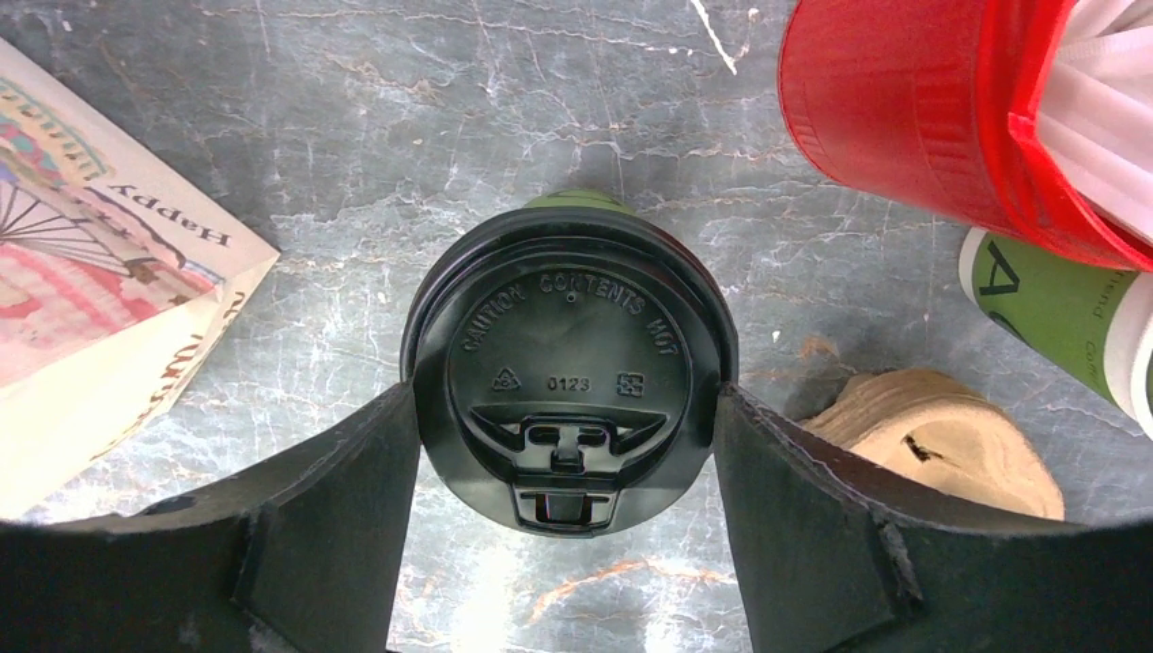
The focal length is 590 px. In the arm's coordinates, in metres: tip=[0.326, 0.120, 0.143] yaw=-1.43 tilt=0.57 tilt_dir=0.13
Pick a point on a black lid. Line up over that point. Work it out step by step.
Black lid: pixel (570, 353)
Where the gripper would land: (567, 394)
Gap right in the picture ≈ 0.000 m
Gap up in the picture ≈ 0.014 m
Picture right, in the arm's axes = (cos(yaw), sin(yaw)) = (cos(-1.43), sin(-1.43)) = (0.140, -0.990)
Picture up, in the arm's axes = (-sin(yaw), cos(yaw)) = (0.990, 0.140)
Move = gap right · picture right + gap up · picture up = 0.000 · (0.140, -0.990) + 0.014 · (0.990, 0.140) = (0.014, 0.002) m
Goal = tip + move = (0.326, 0.120) + (0.014, 0.002) = (0.340, 0.122) m
Distance to move = √(0.014² + 0.002²) = 0.014 m
Already lined up (within 0.02 m)? 0.014 < 0.02, so yes
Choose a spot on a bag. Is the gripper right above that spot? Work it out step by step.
Bag: pixel (133, 265)
Where the gripper would land: (567, 394)
Gap right in the picture ≈ -0.148 m
Gap up in the picture ≈ 0.021 m
Picture right, in the arm's axes = (cos(yaw), sin(yaw)) = (cos(-1.43), sin(-1.43)) = (0.140, -0.990)
Picture up, in the arm's axes = (-sin(yaw), cos(yaw)) = (0.990, 0.140)
Move = gap right · picture right + gap up · picture up = -0.148 · (0.140, -0.990) + 0.021 · (0.990, 0.140) = (0.000, 0.149) m
Goal = tip + move = (0.326, 0.120) + (0.000, 0.149) = (0.326, 0.269) m
Distance to move = √(0.000² + 0.149²) = 0.149 m
Lined up (within 0.02 m)? 0.149 ≥ 0.02, so no
